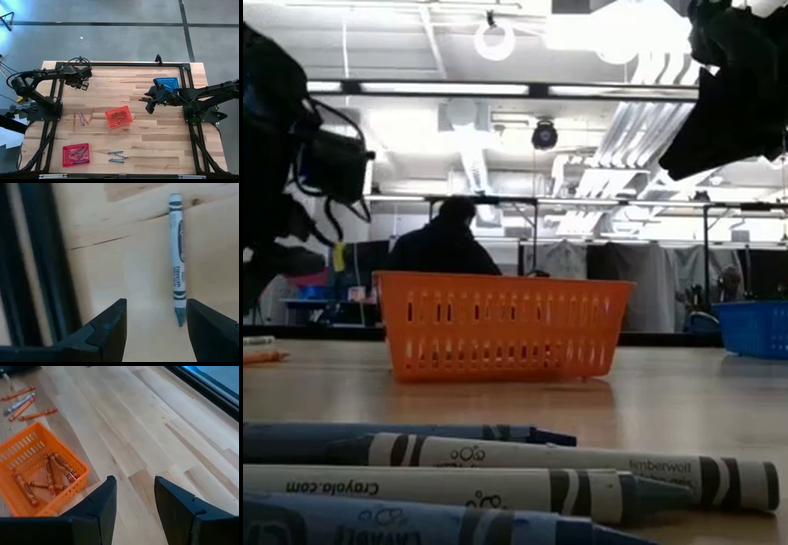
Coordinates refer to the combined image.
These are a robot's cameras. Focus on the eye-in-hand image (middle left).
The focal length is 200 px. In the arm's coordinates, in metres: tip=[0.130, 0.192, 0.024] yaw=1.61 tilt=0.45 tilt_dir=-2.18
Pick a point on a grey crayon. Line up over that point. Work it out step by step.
Grey crayon: at (177, 255)
Where the gripper would land: (171, 298)
Offset right in the image ≈ 0.004 m
Offset up in the image ≈ 0.030 m
Image right, in the arm's axes = (cos(yaw), sin(yaw)) = (cos(1.61), sin(1.61)) = (-0.039, 0.999)
Image up, in the arm's axes = (-sin(yaw), cos(yaw)) = (-0.999, -0.039)
Move = offset right × image right + offset up × image up = 0.004 × (-0.039, 0.999) + 0.030 × (-0.999, -0.039) = (-0.030, 0.003) m
Goal = tip + move = (0.130, 0.192) + (-0.030, 0.003) = (0.100, 0.195) m
Length of the move = √((-0.030)² + 0.003²) = 0.030 m
Lined up before the move (within 0.02 m)? 0.030 ≥ 0.02, so no
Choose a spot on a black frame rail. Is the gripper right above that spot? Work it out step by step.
Black frame rail: at (38, 255)
Where the gripper would land: (171, 298)
Offset right in the image ≈ -0.114 m
Offset up in the image ≈ 0.031 m
Image right, in the arm's axes = (cos(yaw), sin(yaw)) = (cos(1.61), sin(1.61)) = (-0.039, 0.999)
Image up, in the arm's axes = (-sin(yaw), cos(yaw)) = (-0.999, -0.039)
Move = offset right × image right + offset up × image up = -0.114 × (-0.039, 0.999) + 0.031 × (-0.999, -0.039) = (-0.027, -0.115) m
Goal = tip + move = (0.130, 0.192) + (-0.027, -0.115) = (0.103, 0.077) m
Length of the move = √((-0.027)² + (-0.115)²) = 0.118 m
Lined up (within 0.02 m)? 0.118 ≥ 0.02, so no
